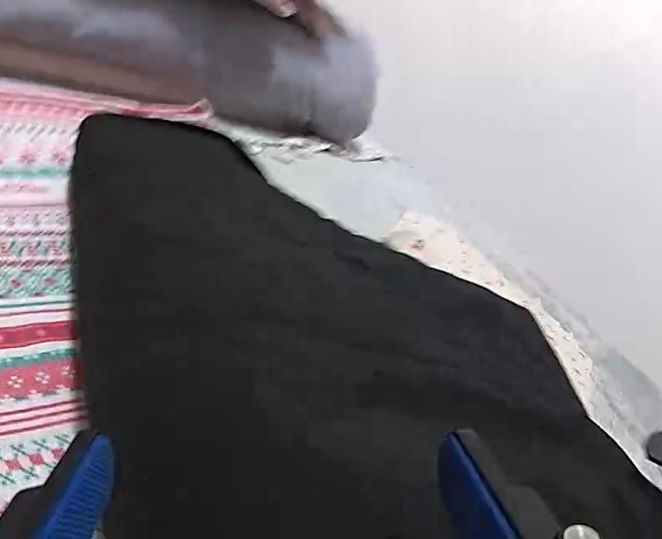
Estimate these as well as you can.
(1) How far is the point at (642, 182) from where the picture was taken?
Solution: 81.3 cm.
(2) how far away is the point at (578, 87) from the camera in this shot
Solution: 85.9 cm.
(3) Which one is closer to the lens, the point at (257, 148) or the point at (53, 255), in this image?
Solution: The point at (53, 255).
(4) Distance from camera: which is greater, the point at (59, 445) or the point at (122, 202)?
Solution: The point at (122, 202).
(5) Depth estimate for the point at (356, 53), please.
Solution: 69.8 cm.
(6) Estimate, in the real 3D scene, the distance from the point at (578, 87) to the point at (122, 202).
Solution: 89.9 cm.
(7) Between the point at (356, 53) and the point at (257, 148), how far is it?
Solution: 23.8 cm.
